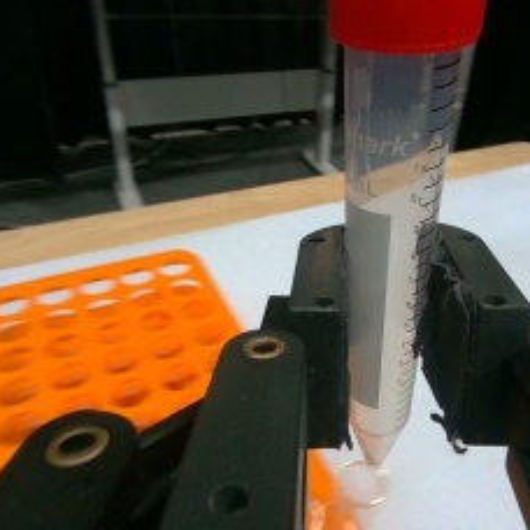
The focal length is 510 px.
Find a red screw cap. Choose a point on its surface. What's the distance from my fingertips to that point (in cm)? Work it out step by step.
Where the fingertips would meet: at (382, 285), depth ≈ 11.4 cm
Red screw cap: at (398, 12), depth ≈ 5.7 cm
Forward = object depth − fingertip depth = 5.7 − 11.4 = -5.7 cm
Right of the fingertips ≈ -0.3 cm
Down from the fingertips ≈ -3.4 cm
Total distance = √(forward² + right² + down²) = √((-5.7)² + (-0.3)² + (-3.4)²) = 6.6 cm
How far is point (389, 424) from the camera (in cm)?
11.1
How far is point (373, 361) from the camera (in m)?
0.10
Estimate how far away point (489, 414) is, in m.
0.08
